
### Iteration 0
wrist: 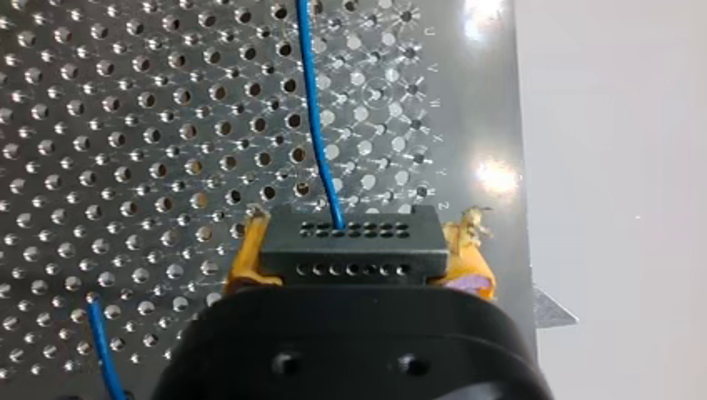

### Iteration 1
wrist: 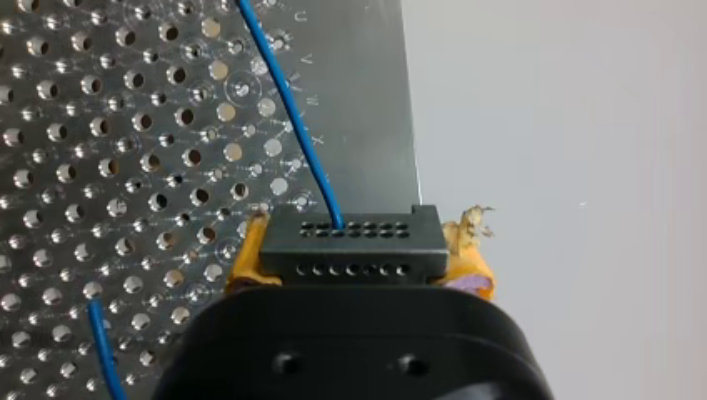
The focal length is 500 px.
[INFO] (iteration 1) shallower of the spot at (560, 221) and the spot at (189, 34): the spot at (189, 34)
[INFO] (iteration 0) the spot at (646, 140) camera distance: 32.0 centimeters
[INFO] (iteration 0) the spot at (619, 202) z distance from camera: 32.6 centimeters
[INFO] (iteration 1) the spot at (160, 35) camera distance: 24.4 centimeters
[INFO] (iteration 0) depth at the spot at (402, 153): 30.7 centimeters
